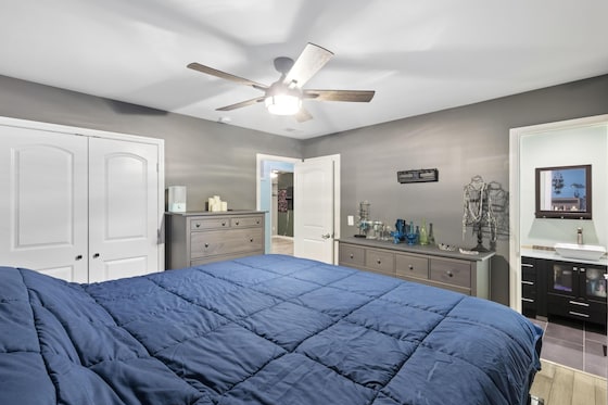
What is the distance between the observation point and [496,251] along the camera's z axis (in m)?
3.08

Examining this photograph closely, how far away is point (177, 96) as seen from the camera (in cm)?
300

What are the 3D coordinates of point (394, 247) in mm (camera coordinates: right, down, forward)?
(1045, 516, 3408)

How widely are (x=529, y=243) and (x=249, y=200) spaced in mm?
3901

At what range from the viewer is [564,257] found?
3.36 meters

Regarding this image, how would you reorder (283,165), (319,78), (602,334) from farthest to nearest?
1. (283,165)
2. (602,334)
3. (319,78)

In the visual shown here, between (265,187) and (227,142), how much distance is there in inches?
73.4

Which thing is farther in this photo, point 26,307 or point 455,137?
point 455,137

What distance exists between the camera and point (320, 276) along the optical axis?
2.07m

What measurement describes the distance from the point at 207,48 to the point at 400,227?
2.85 m

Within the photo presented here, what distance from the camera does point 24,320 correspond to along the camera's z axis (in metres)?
0.87

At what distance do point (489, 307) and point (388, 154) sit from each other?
270cm

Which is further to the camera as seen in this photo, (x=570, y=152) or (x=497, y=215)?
(x=570, y=152)

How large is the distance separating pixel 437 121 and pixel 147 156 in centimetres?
335

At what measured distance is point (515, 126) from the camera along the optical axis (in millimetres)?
2954

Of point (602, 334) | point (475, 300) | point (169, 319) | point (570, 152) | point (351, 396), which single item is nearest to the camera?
point (351, 396)

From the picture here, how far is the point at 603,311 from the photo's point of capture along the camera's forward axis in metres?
3.07

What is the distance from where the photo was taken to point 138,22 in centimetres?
181

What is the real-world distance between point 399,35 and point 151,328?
214 centimetres

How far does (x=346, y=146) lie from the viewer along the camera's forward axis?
441cm

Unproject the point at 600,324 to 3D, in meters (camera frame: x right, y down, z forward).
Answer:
(3.14, 1.29, 3.11)

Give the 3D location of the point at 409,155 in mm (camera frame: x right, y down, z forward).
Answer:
(1331, -582, 3731)

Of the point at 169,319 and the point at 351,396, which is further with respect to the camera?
the point at 169,319
